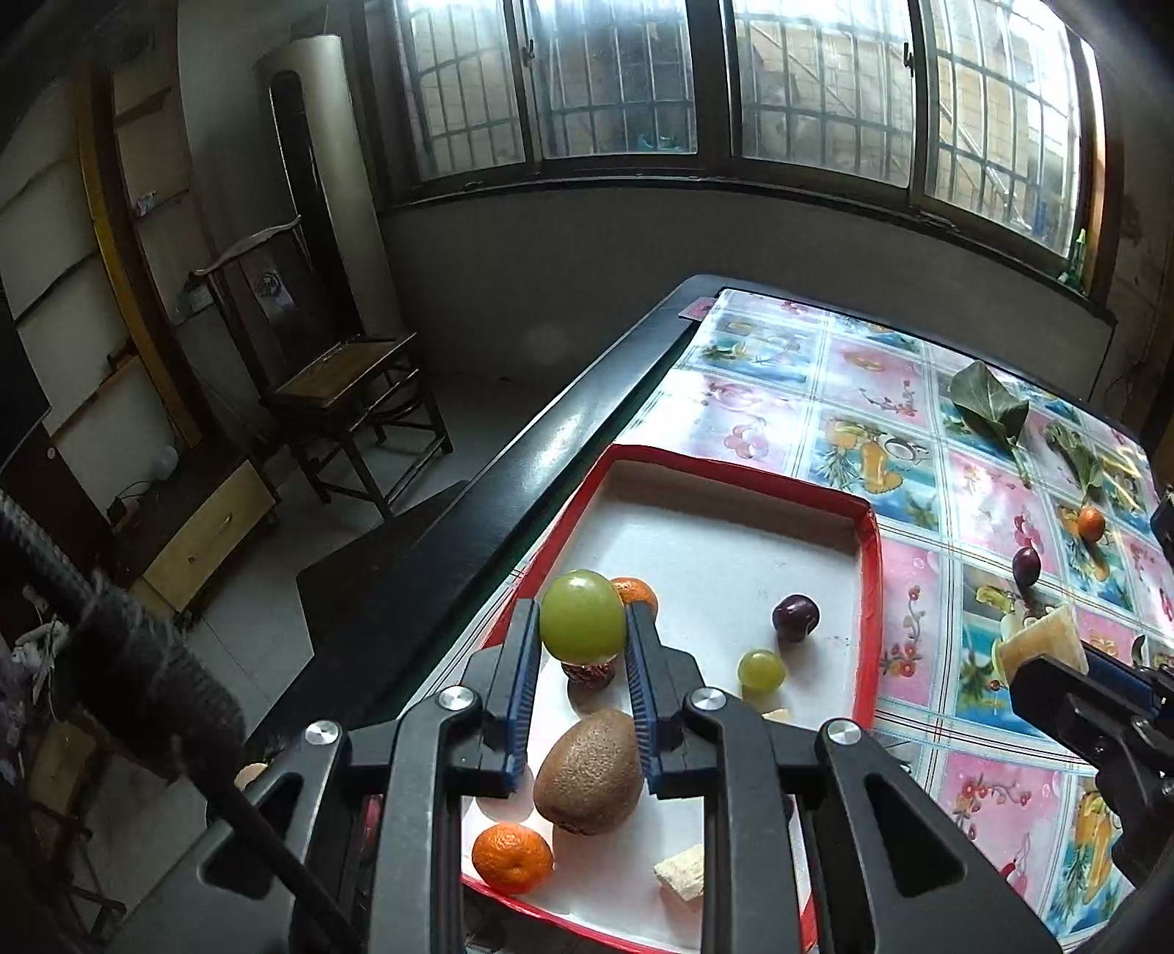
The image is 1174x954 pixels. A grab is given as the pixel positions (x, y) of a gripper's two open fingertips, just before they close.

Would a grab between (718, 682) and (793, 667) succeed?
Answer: Yes

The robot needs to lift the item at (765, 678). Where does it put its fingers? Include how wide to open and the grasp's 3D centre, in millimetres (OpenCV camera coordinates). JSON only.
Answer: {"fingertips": [[755, 645], [759, 713]], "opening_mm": 41, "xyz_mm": [95, 99, 219]}

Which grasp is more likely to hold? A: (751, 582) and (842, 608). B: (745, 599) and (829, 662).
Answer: B

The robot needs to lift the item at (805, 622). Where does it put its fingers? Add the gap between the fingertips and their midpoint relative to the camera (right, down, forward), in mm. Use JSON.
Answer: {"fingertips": [[757, 606], [823, 646]], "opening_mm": 48, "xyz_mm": [122, 76, 238]}

